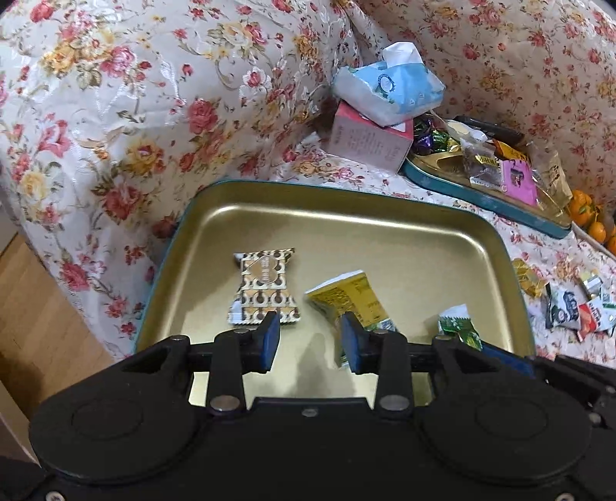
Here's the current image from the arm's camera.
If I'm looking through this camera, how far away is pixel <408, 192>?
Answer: 33.1 centimetres
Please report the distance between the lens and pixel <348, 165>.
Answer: 34.5 centimetres
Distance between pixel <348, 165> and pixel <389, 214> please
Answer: 9.9 centimetres
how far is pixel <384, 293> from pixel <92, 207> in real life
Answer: 22.8 centimetres
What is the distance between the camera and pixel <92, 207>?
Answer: 12.9 centimetres
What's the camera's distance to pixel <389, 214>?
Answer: 28.2 centimetres
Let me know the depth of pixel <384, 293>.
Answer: 24.0 centimetres
